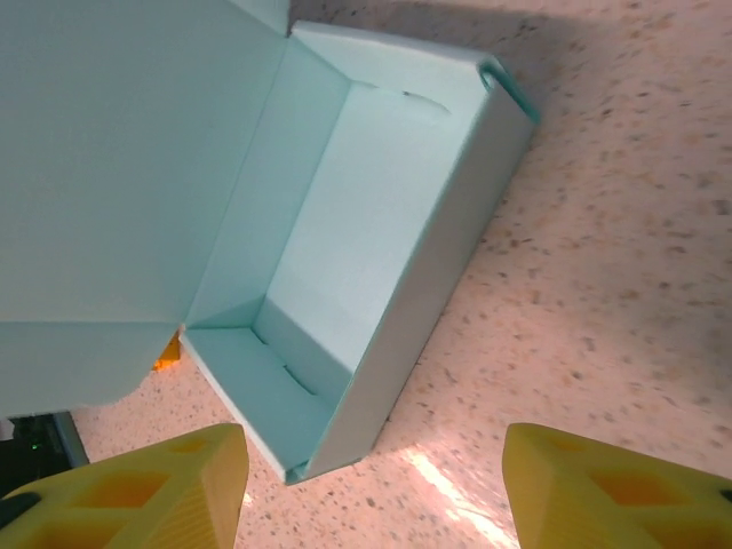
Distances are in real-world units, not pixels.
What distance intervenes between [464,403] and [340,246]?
0.298 feet

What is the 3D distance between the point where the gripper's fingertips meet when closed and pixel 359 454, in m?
0.098

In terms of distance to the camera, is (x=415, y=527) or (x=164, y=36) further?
(x=415, y=527)

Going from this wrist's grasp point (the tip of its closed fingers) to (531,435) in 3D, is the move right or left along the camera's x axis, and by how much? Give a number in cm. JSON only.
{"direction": "right", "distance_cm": 2.9}

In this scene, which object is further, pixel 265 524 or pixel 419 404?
pixel 265 524

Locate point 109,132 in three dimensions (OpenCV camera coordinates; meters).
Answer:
(-0.088, -0.050, 0.152)

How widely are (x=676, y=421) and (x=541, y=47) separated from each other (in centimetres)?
13.0

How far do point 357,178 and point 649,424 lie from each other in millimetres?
147

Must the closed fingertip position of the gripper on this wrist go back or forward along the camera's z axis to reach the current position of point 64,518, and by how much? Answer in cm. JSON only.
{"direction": "back", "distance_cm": 3.4}

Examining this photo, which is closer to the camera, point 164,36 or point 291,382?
point 164,36

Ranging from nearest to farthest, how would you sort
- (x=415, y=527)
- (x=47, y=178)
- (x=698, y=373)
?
(x=698, y=373) < (x=47, y=178) < (x=415, y=527)

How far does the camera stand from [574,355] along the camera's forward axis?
142 mm

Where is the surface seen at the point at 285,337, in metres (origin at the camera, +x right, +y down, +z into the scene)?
(-0.042, 0.030, 0.229)

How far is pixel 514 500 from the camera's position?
3.47 inches

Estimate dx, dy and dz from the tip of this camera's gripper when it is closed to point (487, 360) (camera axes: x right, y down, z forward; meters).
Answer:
(0.042, -0.005, 0.067)

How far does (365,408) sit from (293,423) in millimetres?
37

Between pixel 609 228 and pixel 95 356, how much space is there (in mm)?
199

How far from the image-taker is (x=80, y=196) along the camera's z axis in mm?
154

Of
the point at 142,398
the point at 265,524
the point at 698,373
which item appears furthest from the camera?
the point at 142,398

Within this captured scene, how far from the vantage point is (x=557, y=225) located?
14.9 centimetres

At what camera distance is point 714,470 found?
117 mm

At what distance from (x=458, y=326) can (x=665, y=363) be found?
0.218ft

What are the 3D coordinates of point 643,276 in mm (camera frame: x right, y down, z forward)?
(82, -1, 132)

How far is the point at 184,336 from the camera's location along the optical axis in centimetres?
21.3

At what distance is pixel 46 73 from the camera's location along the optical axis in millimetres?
133

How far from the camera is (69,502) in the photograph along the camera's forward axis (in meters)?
0.062

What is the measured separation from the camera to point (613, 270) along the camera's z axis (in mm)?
137
